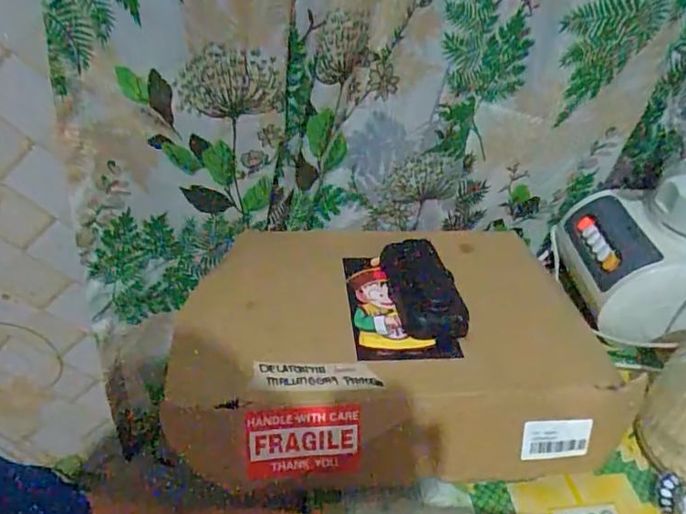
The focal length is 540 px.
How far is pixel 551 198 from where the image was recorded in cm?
54.9

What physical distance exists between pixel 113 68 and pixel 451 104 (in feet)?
0.84

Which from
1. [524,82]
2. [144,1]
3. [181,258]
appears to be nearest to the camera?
[144,1]

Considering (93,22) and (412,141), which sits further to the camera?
(412,141)

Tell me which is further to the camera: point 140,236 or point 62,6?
point 140,236

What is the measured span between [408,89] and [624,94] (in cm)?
20.1

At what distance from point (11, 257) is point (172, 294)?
155 mm

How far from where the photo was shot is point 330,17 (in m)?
0.39

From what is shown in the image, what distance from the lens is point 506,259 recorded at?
0.51 metres

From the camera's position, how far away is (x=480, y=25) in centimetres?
39.7

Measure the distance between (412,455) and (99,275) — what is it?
33.1cm

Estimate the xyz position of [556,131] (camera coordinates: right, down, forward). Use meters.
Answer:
(0.193, -0.114, 0.485)

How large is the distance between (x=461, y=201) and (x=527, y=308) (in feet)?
0.44

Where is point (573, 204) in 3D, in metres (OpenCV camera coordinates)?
(0.246, -0.055, 0.571)

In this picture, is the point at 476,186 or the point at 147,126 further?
the point at 476,186

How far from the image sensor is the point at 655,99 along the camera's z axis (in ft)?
1.64

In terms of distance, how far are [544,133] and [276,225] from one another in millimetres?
259

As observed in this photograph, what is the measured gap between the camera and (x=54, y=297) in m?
0.56

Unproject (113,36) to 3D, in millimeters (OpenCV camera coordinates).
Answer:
(-164, -158, 392)

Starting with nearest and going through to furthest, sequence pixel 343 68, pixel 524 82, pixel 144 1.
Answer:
pixel 144 1, pixel 343 68, pixel 524 82

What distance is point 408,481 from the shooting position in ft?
1.21

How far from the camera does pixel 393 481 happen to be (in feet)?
1.21

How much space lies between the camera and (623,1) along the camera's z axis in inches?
16.31
